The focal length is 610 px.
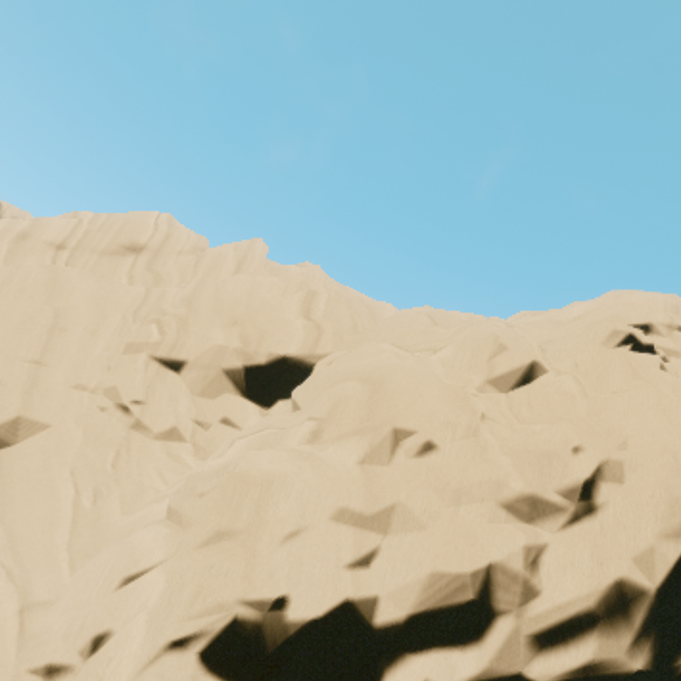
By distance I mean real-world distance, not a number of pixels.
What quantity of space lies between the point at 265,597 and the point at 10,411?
10428mm

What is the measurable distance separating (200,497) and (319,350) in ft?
26.0

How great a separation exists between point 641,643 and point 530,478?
3272mm

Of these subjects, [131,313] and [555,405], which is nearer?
[555,405]

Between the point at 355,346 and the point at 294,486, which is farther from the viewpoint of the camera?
the point at 355,346

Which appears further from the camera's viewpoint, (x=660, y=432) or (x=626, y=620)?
(x=660, y=432)

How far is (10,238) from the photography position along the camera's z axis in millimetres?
27687

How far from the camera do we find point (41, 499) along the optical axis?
15.2 metres

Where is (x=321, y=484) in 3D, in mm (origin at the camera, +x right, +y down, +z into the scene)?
(-340, 2750, 12257)

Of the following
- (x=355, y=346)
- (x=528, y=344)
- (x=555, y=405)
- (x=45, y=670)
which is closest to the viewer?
(x=45, y=670)

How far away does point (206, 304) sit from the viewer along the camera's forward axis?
22.4 m

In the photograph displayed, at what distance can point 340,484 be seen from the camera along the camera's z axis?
39.7 ft

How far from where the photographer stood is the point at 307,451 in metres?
13.2

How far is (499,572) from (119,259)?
23.3 metres

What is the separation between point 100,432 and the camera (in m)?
18.0

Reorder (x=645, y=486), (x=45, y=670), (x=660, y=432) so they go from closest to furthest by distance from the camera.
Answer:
(x=45, y=670), (x=645, y=486), (x=660, y=432)

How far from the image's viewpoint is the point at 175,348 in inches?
804

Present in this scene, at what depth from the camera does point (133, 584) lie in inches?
458

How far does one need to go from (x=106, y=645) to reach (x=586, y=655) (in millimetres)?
8055

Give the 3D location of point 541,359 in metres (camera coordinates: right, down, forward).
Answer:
(5.12, 0.46, 15.36)

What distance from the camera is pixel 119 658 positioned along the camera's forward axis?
10.6 meters

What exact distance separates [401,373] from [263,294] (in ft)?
30.9

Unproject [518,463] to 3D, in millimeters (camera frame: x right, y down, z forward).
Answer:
(3576, 2413, 12299)
